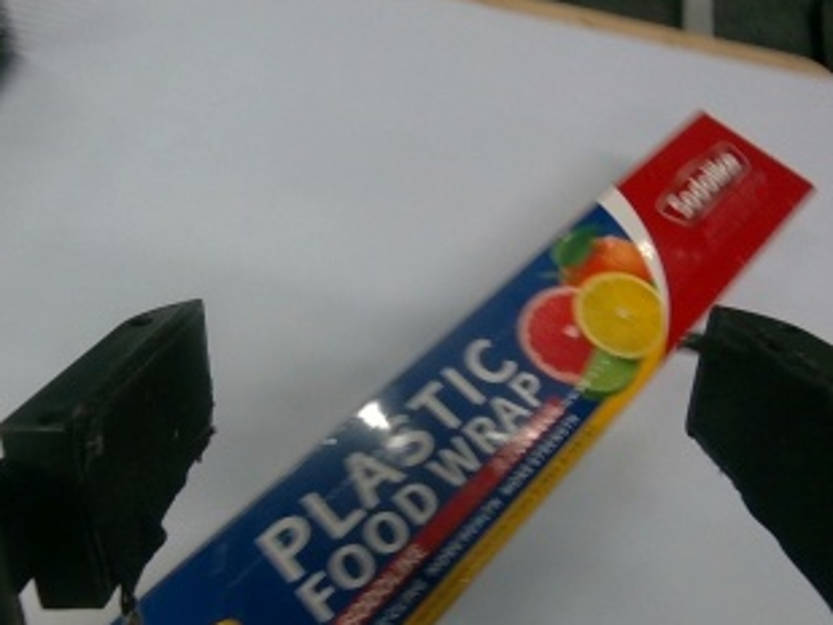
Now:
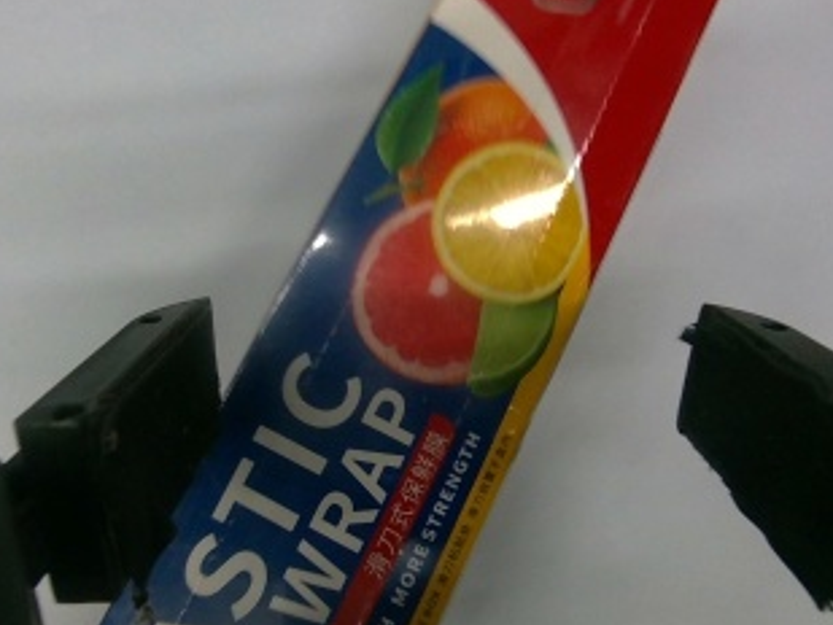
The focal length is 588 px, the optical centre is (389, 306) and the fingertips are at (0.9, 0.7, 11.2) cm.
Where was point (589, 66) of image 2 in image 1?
[685, 252]
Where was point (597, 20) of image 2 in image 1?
[695, 231]
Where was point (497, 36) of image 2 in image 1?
[634, 221]
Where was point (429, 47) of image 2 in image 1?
[594, 214]
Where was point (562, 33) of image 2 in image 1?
[673, 232]
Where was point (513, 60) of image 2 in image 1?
[641, 235]
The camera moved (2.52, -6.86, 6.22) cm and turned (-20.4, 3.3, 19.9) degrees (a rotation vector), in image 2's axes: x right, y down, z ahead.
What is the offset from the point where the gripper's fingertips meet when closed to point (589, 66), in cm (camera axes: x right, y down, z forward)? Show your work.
Same point in image 1: (685, 252)
Lens distortion: small
With the camera's turn undone = (685, 252) rotated by (20.4, -3.3, -19.9) degrees = (603, -76)
Shift in y = -76 - 66 = -142 px
Pixels from centre = -76 - 306 = -382 px
Depth = (focal length * move down - pixels from centre * move ahead) / shift = (588 * (-6.86) - (-382) * 6.22) / (-142) = (-4033.68 - (-2376.04)) / (-142) = -1657.64 / (-142) = 11.7 cm
Right of the camera = (x - centre x) * depth / focal length = (589 - 389) * 11.7 / 588 = 4.0 cm
Down from the camera = (y - centre y) * depth / focal length = (66 - 306) * 11.7 / 588 = -4.8 cm
From the fingertips = (right, down, depth) - fingertips = (4.0, -4.8, 11.7) - (0.9, 0.7, 11.2) = (3.1, -5.5, 0.5) cm
Between the fingers? no
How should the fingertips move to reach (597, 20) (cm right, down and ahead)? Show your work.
Same point in image 1: (695, 231)
Lens distortion: small
With the camera's turn undone = (695, 231) rotated by (20.4, -3.3, -19.9) degrees = (609, -106)
Shift in y = -106 - 20 = -126 px
Pixels from centre = -106 - 306 = -412 px
Depth = (focal length * move down - pixels from centre * move ahead) / shift = (588 * (-6.86) - (-412) * 6.22) / (-126) = (-4033.68 - (-2562.64)) / (-126) = -1471.04 / (-126) = 11.7 cm
Right of the camera = (x - centre x) * depth / focal length = (597 - 389) * 11.7 / 588 = 4.1 cm
Down from the camera = (y - centre y) * depth / focal length = (20 - 306) * 11.7 / 588 = -5.7 cm
From the fingertips = (right, down, depth) - fingertips = (4.1, -5.7, 11.7) - (0.9, 0.7, 11.2) = (3.2, -6.4, 0.5) cm
Between the fingers? no
